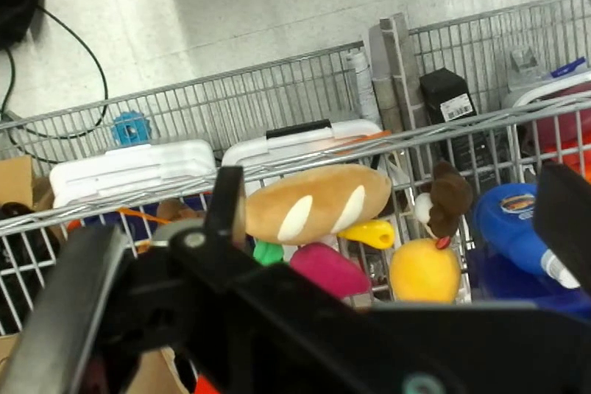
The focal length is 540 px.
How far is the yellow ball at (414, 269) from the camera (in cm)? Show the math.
Physical size ≈ 6.4 cm
Edges: (389, 268), (460, 272)
Size in the image = √((460 - 389)² + (272 - 268)²) = 71 px
Depth = focal length · physical size / size in the image = 540 · 6.4 / 71 = 48.7 cm
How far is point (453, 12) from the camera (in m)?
1.191
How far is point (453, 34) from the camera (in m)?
1.106
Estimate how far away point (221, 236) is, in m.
0.121
